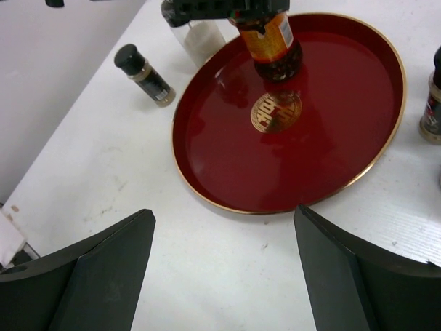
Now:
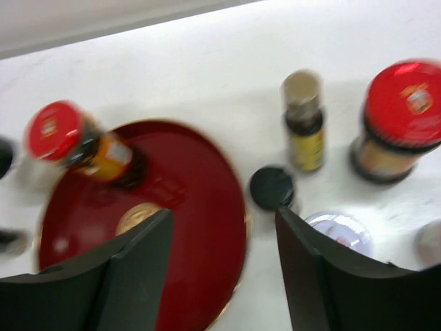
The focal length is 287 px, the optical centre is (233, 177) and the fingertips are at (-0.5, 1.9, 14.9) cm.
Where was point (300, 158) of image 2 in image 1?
out of view
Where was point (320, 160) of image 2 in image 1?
out of view
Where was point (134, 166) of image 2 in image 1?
[291, 56]
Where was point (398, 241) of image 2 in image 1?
out of view
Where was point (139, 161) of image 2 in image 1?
[297, 53]
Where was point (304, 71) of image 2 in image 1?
out of view
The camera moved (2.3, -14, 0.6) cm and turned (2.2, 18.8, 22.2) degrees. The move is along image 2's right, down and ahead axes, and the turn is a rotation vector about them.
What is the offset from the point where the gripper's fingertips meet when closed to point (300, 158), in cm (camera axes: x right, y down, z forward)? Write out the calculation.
Match in image 1: out of view, so can't triangulate
Depth by eye ≈ 29.5 cm
Right of the camera = (x - centre x) * depth / focal length = (300 - 233) * 29.5 / 287 = 6.9 cm
Down from the camera = (y - centre y) * depth / focal length = (158 - 177) * 29.5 / 287 = -2.0 cm
From the fingertips = (right, down, depth) - fingertips = (6.9, -2.0, 29.5) - (-0.5, 1.9, 14.9) = (7.4, -3.9, 14.6) cm
If I closed now, would that point be between the fingertips? no
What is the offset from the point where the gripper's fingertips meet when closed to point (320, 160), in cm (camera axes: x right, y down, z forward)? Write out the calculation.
Match in image 1: out of view, so can't triangulate
Depth by eye ≈ 31.1 cm
Right of the camera = (x - centre x) * depth / focal length = (320 - 233) * 31.1 / 287 = 9.4 cm
Down from the camera = (y - centre y) * depth / focal length = (160 - 177) * 31.1 / 287 = -1.8 cm
From the fingertips = (right, down, depth) - fingertips = (9.4, -1.8, 31.1) - (-0.5, 1.9, 14.9) = (9.9, -3.7, 16.2) cm
If I closed now, would that point be between the fingertips? no
